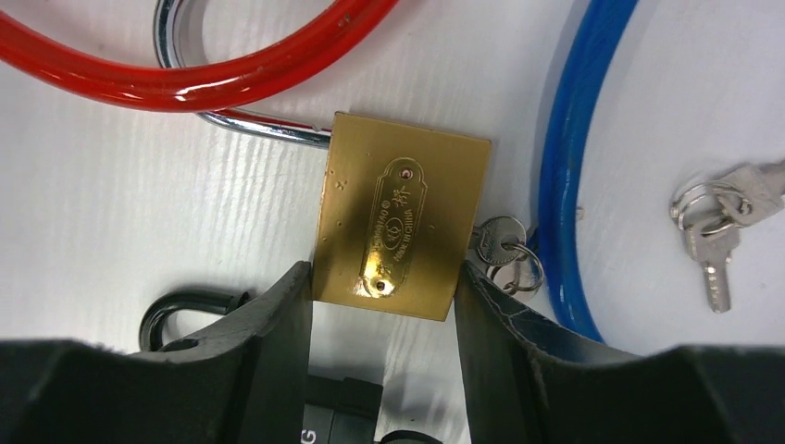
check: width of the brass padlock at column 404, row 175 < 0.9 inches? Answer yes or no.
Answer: no
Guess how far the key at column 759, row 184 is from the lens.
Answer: about 5.4 inches
